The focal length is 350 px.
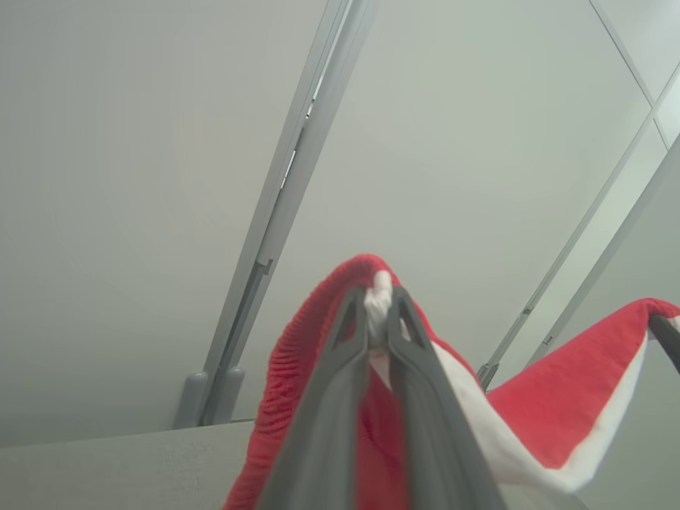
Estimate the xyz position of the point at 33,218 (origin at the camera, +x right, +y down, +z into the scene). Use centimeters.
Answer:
(-37.6, -4.5, 46.4)

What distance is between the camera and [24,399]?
0.56 metres

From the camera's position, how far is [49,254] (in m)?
0.48

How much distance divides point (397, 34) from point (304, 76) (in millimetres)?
168

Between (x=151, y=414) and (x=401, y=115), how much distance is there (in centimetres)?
68.7

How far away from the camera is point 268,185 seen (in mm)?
542

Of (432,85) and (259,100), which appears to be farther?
(432,85)

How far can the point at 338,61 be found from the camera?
503 millimetres

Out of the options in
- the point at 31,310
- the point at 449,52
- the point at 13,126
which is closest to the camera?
the point at 13,126

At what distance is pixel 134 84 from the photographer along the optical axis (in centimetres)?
43.2

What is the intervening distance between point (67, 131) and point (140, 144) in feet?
0.24

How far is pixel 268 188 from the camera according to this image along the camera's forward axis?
546 mm

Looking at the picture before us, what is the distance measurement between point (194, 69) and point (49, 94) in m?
0.15

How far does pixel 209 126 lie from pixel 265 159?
82mm

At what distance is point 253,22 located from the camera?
0.45m

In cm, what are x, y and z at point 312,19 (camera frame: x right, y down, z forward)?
(-3.5, -31.1, 47.4)

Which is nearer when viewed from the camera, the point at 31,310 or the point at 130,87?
the point at 130,87

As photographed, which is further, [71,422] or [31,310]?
[71,422]

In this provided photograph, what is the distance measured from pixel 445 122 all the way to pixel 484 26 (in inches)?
6.68

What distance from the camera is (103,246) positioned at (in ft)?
1.64

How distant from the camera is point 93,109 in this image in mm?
430

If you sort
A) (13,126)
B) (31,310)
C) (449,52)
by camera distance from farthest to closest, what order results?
(449,52), (31,310), (13,126)

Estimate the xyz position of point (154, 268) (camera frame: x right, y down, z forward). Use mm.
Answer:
(-264, 20, 533)
